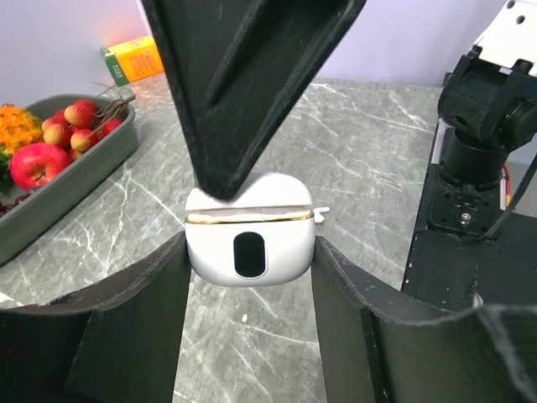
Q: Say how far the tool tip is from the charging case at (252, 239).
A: 0.024 m
